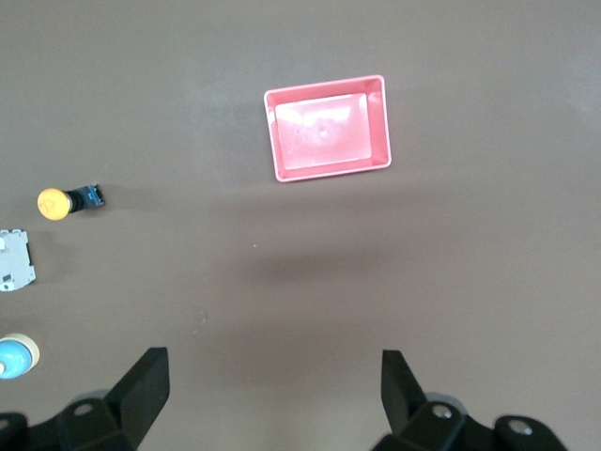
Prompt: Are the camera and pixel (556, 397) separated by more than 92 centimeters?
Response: no

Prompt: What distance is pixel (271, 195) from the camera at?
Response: That's 52.4 centimeters.

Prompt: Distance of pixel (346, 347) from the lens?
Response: The camera is 57.6 centimeters from pixel (346, 347).

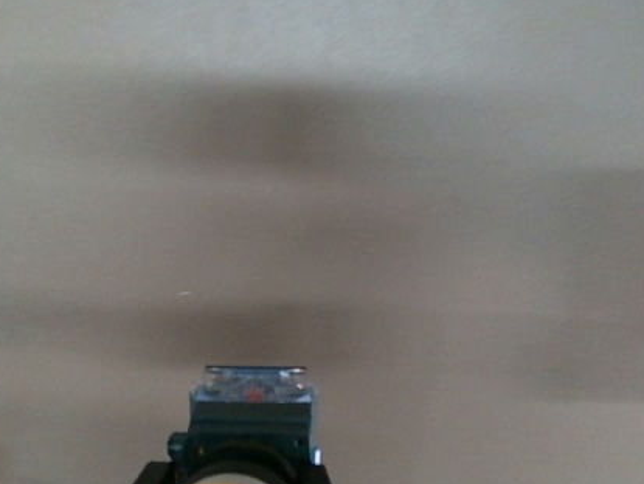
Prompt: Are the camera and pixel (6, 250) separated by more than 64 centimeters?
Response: no

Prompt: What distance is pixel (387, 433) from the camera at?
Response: That's 29.4 centimeters.

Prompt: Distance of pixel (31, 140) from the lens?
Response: The camera is 25.0 centimeters from pixel (31, 140).

